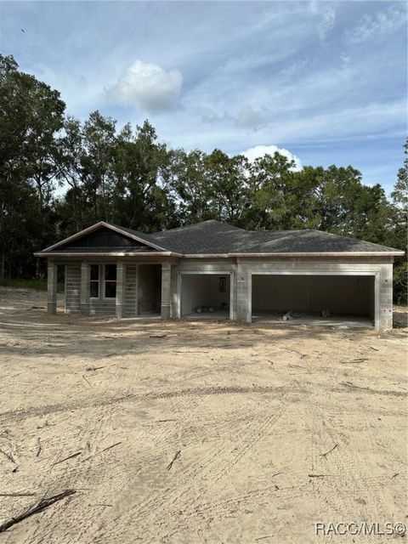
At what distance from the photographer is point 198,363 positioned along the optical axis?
8.53 meters

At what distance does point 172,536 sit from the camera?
2980 mm

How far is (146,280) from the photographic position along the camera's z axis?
63.6 ft

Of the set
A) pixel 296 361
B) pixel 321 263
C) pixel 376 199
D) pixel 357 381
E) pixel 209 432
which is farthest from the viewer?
pixel 376 199

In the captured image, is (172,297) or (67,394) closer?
(67,394)

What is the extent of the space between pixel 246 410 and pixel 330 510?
7.80 feet

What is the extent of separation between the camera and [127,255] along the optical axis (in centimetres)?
1692

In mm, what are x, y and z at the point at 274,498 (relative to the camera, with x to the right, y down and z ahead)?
(607, 1938, 3479)

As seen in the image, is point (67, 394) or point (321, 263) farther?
point (321, 263)

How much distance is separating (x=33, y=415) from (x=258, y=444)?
2.92 m

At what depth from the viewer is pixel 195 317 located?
17.8 m

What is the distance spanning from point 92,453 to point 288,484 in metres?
2.01

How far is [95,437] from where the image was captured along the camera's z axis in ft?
15.2

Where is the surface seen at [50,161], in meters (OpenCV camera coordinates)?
(-14.53, -10.50, 38.50)

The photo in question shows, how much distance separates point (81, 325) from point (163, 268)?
160 inches

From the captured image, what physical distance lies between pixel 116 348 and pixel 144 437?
559 centimetres

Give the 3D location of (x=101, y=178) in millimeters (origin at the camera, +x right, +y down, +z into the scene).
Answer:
(-9919, -9096, 39375)

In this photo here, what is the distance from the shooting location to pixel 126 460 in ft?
13.5

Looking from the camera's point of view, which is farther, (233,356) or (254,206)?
(254,206)

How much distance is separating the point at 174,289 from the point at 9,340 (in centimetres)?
802

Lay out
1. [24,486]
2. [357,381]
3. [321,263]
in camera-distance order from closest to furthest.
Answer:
[24,486]
[357,381]
[321,263]

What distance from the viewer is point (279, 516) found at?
3227 millimetres

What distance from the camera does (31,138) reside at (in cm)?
3098
